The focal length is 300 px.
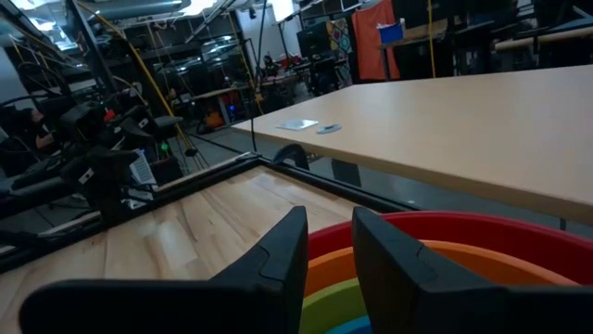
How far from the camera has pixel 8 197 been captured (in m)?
0.890

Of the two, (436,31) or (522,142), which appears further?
(436,31)

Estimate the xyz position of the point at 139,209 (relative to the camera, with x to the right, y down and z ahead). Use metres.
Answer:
(-0.367, 0.094, 0.691)

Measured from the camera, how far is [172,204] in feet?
2.312

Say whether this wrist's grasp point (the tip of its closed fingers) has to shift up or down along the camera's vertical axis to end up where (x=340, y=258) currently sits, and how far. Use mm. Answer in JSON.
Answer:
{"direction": "down", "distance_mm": 49}

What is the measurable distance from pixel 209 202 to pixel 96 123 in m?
0.260

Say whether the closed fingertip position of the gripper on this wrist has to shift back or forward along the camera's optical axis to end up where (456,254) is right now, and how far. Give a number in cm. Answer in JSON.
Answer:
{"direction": "forward", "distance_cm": 9.1}

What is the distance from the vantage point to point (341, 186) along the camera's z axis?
53.2 centimetres

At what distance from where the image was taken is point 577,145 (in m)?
0.397

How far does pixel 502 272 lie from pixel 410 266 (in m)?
0.159

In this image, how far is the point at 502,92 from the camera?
73.2 centimetres

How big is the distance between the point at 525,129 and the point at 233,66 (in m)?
5.232

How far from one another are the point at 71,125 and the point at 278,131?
23.51 inches

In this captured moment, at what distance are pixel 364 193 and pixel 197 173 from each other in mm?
537

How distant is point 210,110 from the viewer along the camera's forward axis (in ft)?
17.066

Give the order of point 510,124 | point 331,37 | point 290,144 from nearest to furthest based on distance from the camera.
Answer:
point 510,124 → point 290,144 → point 331,37

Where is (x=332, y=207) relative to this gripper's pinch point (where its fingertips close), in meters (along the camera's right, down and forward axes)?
(0.046, 0.045, 0.387)

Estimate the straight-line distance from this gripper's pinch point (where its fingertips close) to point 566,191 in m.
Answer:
0.345

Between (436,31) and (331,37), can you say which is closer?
(436,31)

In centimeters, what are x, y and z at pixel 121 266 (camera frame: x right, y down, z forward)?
(-28.9, 16.1, 48.9)

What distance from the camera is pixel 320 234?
245mm

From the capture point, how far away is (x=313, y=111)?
117.8cm

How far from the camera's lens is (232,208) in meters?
0.596

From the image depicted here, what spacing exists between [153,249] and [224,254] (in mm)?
162

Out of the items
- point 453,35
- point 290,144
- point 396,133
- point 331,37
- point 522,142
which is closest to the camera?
point 522,142

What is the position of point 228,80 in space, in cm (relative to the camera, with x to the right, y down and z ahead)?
(-119.7, -151.7, 516.1)

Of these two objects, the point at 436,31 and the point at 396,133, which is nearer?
the point at 396,133
